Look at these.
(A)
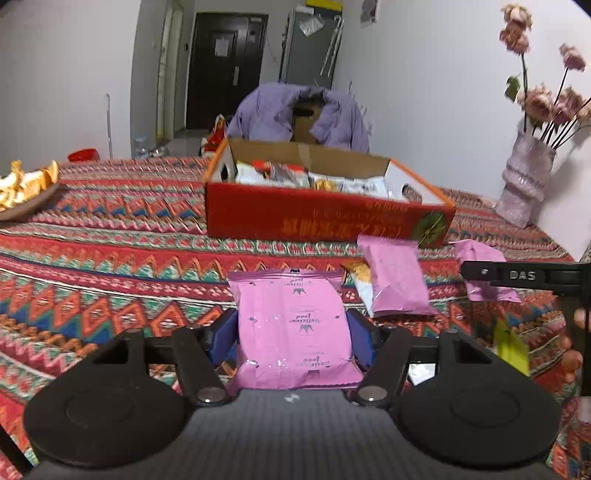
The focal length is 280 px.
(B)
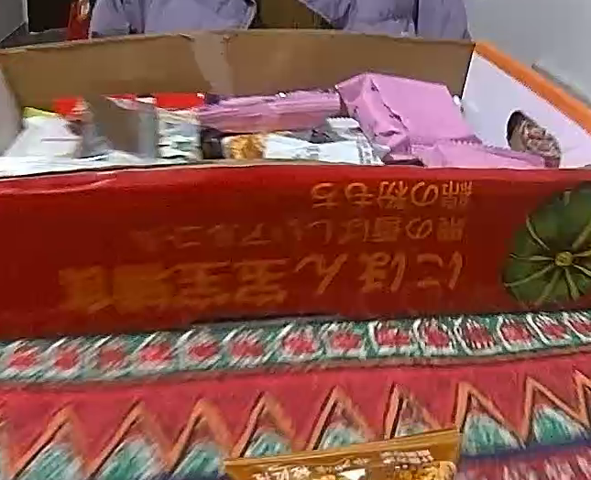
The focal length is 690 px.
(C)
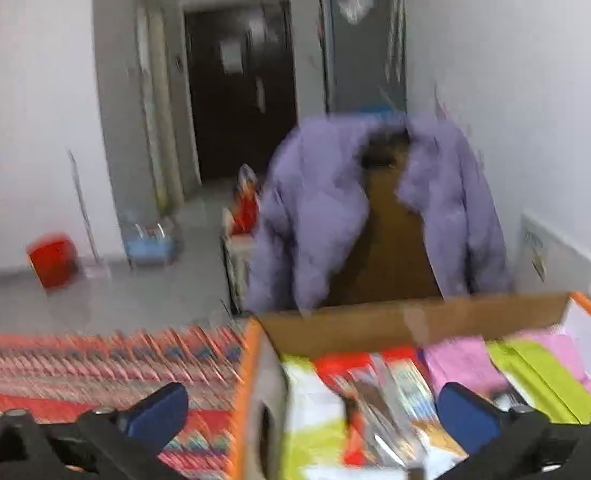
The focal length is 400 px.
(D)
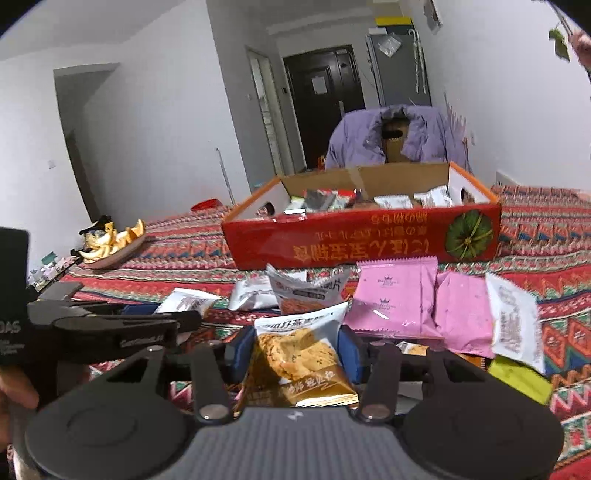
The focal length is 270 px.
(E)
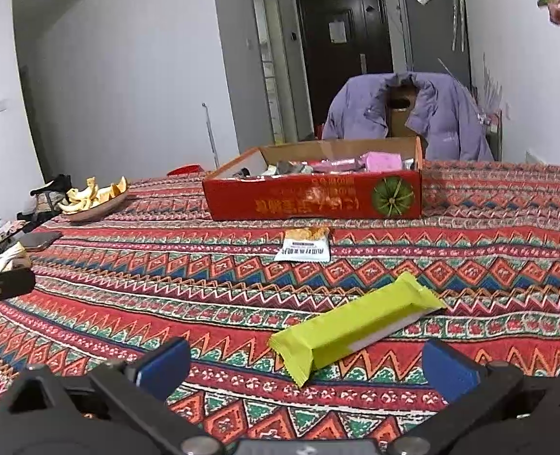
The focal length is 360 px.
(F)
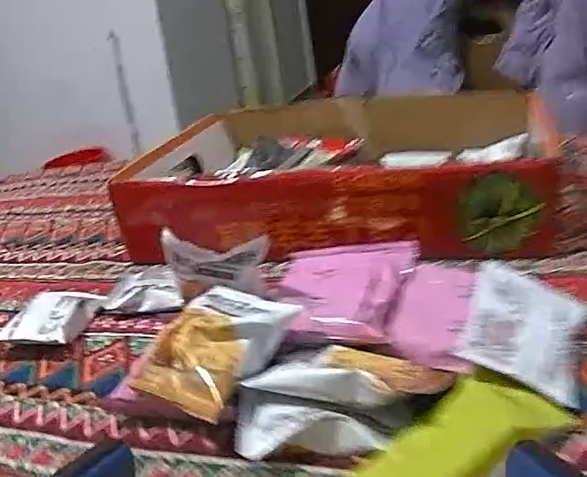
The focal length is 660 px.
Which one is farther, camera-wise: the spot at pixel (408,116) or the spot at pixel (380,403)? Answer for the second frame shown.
The spot at pixel (408,116).

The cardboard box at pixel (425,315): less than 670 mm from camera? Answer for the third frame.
Yes.

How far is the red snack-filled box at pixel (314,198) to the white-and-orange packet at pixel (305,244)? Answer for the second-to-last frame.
95 mm.

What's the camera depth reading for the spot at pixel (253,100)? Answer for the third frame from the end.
2846 mm.

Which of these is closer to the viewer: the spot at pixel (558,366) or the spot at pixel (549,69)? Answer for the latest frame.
The spot at pixel (558,366).

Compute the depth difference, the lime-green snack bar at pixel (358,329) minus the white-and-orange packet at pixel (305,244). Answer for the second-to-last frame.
-163 mm.

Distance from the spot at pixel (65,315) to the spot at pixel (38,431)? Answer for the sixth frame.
106 mm.

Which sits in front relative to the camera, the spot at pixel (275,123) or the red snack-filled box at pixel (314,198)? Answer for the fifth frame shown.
The red snack-filled box at pixel (314,198).

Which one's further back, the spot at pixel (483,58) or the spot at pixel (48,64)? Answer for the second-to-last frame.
The spot at pixel (48,64).

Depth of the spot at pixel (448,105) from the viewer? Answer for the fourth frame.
1677 mm.

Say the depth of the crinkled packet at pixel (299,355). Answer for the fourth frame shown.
119 mm.

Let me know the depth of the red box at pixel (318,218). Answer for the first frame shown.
313 mm.

